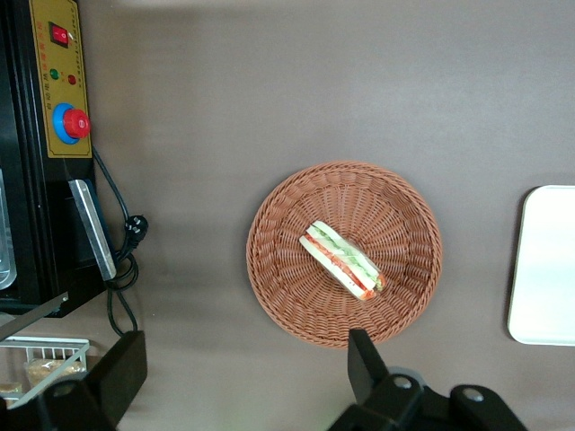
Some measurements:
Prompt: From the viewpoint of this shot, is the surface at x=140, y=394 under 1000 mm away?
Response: yes

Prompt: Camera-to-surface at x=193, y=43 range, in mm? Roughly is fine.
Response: about 539 mm

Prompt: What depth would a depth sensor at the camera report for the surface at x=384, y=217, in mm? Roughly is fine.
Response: about 552 mm

